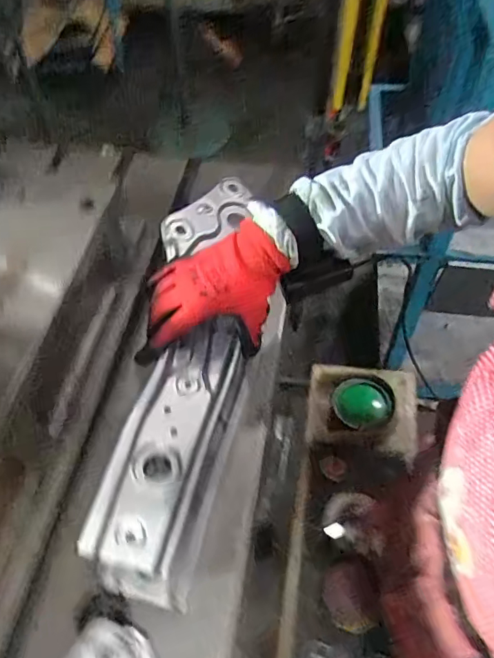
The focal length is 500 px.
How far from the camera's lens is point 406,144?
0.446 meters

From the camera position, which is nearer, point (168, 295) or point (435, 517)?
point (435, 517)

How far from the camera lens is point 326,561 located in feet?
1.881

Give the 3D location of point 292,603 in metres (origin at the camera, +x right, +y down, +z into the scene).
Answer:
(0.050, 0.306, 0.564)

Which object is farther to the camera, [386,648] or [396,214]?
[386,648]

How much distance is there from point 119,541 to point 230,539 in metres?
0.118

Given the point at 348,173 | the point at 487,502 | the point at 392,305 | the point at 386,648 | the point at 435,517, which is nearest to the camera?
the point at 487,502

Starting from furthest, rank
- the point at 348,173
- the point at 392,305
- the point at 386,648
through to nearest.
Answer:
the point at 392,305 → the point at 386,648 → the point at 348,173

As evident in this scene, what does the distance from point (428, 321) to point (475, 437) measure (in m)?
1.405

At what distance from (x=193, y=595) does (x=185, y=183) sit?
557 millimetres

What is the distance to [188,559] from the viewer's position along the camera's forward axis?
43.8cm

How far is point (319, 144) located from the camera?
85.1cm

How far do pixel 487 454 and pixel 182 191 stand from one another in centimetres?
60.5

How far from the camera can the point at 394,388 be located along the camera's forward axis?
686mm

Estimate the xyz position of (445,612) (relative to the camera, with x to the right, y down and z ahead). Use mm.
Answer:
(146, 210, 376)

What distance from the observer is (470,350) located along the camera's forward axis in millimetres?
1541

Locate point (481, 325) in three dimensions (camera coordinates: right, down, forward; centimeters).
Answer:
(72.4, -1.0, 155.4)

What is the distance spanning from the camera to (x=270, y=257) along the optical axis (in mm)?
449

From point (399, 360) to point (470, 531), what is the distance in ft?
3.799

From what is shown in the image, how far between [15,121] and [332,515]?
681mm

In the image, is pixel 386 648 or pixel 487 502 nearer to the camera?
pixel 487 502

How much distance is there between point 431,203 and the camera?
0.435 metres

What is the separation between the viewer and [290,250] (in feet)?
1.461
